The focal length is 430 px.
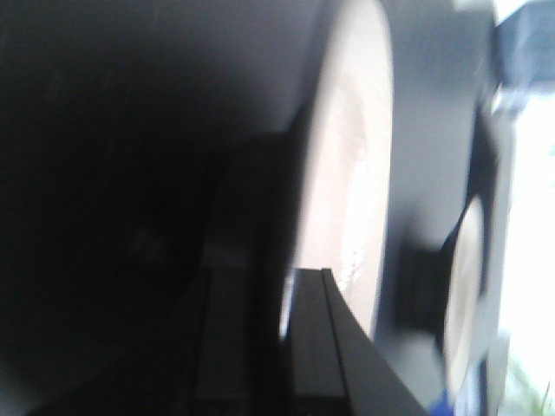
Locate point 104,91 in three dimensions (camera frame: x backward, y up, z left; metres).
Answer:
(-0.158, 0.036, 0.059)

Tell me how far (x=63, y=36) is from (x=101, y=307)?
0.313ft

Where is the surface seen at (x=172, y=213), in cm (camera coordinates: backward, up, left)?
(-18.2, -1.0, 4.0)

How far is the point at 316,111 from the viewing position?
0.11 meters

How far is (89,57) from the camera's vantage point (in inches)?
5.91

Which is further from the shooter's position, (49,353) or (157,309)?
(157,309)

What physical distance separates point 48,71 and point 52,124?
0.061 ft

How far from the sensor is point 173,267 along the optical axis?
17.7cm

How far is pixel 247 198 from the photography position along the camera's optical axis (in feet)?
0.48

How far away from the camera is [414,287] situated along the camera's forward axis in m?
0.48

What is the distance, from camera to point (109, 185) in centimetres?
16.2

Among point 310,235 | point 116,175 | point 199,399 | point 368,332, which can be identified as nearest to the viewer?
point 199,399

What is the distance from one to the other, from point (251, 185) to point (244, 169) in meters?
0.01

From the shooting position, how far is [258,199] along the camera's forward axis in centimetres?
13.9

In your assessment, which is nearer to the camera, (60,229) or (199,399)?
(199,399)

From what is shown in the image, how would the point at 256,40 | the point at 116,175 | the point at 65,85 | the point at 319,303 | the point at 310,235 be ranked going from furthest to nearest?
1. the point at 256,40
2. the point at 310,235
3. the point at 116,175
4. the point at 65,85
5. the point at 319,303

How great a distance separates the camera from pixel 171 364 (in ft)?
0.23

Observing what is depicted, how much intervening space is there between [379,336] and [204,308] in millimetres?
359

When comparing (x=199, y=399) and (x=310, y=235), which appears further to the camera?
(x=310, y=235)

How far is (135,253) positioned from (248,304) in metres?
0.10

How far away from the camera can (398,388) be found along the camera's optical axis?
0.226ft

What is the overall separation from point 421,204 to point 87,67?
1.443 ft

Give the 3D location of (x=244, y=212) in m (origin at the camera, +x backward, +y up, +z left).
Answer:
(-0.147, -0.008, 0.008)
